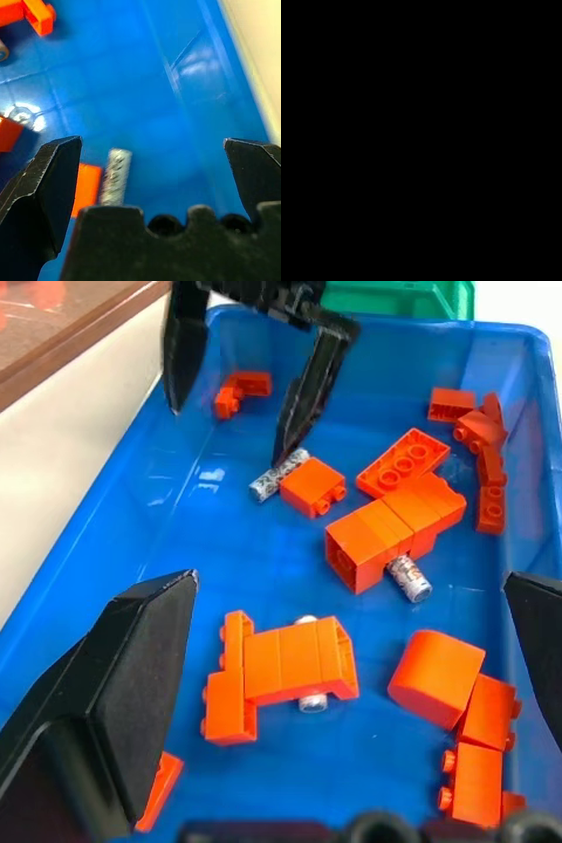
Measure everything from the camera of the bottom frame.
1. depth of the batteries at <408, 576>
230 millimeters
2. How far does the point at <327, 324> sit from the batteries at <408, 576>?
127 millimeters
3. Of the point at <513, 354> and the point at <289, 717>, which is a longer way from the camera?
the point at <513, 354>
4. Depth estimate for the point at <295, 772>, please.
194 millimeters
5. How far away does the point at <494, 699> sit from the point where this was shot?
189 millimeters
6. How far does the point at <87, 380> lie from the point of view of this shot?
377 millimeters
7. How far from the camera would you say the point at <327, 324> is?
216 millimeters
